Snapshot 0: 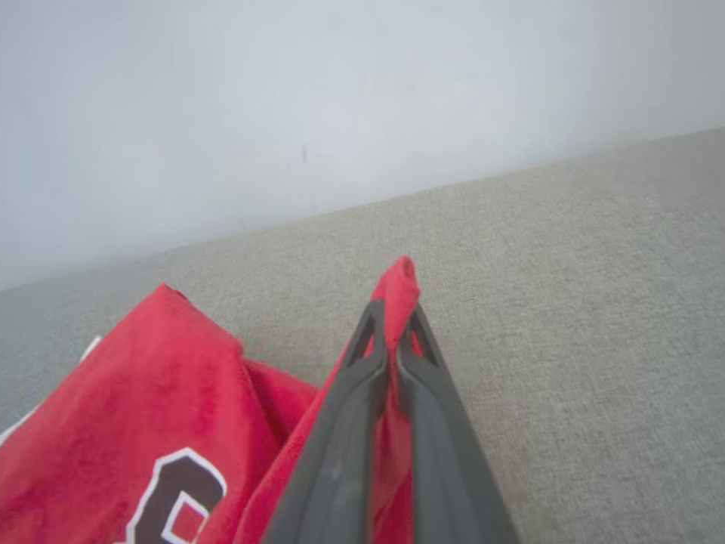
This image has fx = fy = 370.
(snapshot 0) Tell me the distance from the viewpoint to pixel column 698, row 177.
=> 0.238 metres.
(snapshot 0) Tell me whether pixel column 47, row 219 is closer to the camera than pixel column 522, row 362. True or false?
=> False.
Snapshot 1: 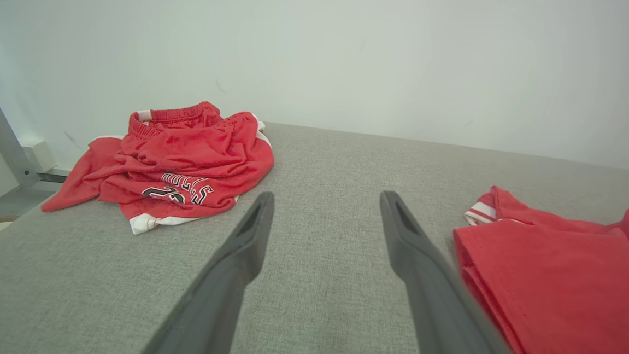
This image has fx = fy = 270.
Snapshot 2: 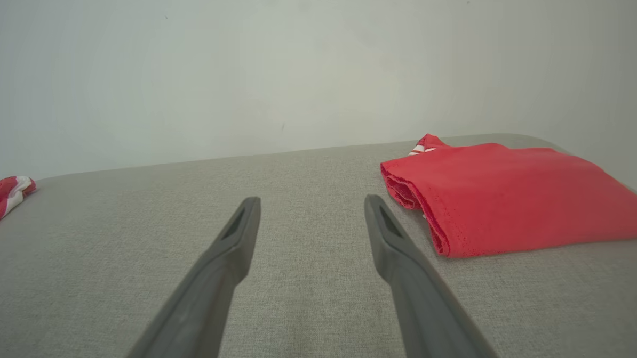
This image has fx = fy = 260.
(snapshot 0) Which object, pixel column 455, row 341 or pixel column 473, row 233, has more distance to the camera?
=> Pixel column 473, row 233.
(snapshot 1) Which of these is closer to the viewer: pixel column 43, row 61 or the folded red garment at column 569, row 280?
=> The folded red garment at column 569, row 280.
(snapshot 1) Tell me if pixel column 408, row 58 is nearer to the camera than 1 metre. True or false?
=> True.
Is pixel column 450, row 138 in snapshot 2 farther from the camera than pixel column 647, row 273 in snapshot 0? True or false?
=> True.
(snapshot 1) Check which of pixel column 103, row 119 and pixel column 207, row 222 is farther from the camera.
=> Pixel column 103, row 119.
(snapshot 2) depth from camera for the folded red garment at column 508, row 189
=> 0.229 metres.
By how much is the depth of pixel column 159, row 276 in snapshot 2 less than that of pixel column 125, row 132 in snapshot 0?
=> 0.216 metres.
